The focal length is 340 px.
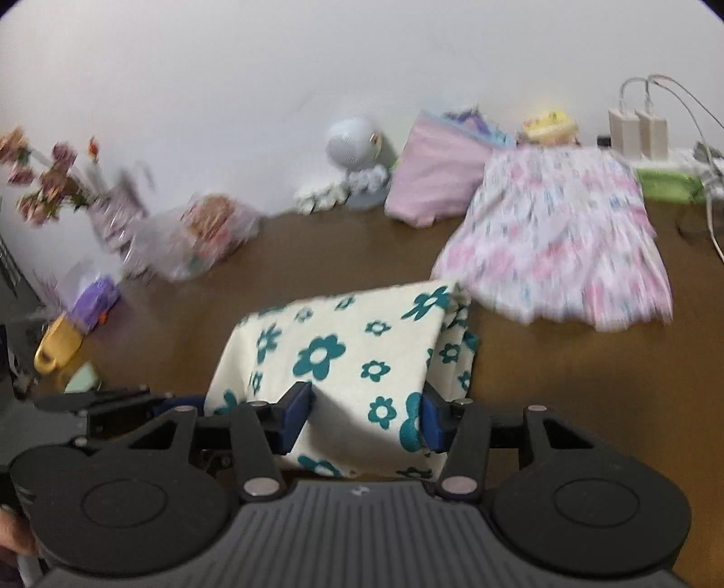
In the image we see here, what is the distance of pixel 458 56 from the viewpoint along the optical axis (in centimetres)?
33.8

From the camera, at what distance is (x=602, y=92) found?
0.29 m

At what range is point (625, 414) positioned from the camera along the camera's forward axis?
13.6cm

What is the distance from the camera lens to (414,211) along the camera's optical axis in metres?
0.36

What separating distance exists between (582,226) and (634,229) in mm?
43

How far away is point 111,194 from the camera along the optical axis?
64.7 centimetres

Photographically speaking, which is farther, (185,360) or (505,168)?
(185,360)

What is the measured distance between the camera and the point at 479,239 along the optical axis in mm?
257

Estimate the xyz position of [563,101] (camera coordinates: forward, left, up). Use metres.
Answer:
(0.325, -0.261, 0.270)

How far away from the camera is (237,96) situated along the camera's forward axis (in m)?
0.46

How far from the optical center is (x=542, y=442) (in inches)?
2.64

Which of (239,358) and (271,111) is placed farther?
(271,111)

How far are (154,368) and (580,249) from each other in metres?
0.45

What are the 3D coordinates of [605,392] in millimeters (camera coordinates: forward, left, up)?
(151, -136, -48)

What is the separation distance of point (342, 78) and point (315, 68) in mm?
47

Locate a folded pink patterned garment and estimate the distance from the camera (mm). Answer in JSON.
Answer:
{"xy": [557, 244], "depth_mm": 217}

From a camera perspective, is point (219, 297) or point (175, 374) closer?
point (175, 374)

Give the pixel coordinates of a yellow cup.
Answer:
[57,344]

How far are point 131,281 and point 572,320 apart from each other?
920mm
